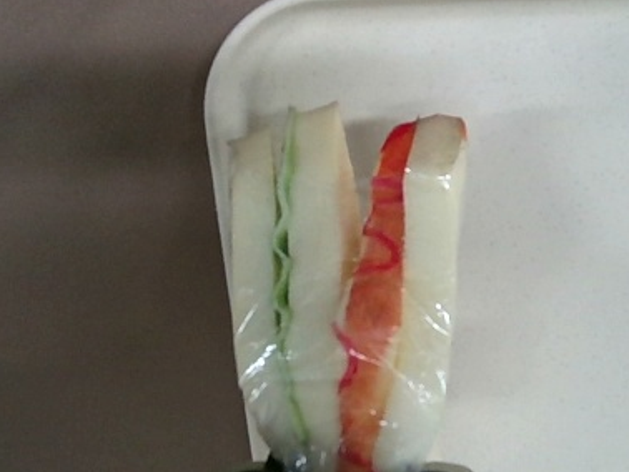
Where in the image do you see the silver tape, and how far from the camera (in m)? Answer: I don't see any silver tape in this image.
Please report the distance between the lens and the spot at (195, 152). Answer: 0.199 m
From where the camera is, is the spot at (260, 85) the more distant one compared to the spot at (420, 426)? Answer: yes
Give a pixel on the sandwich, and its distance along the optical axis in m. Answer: (345, 271), 0.130 m
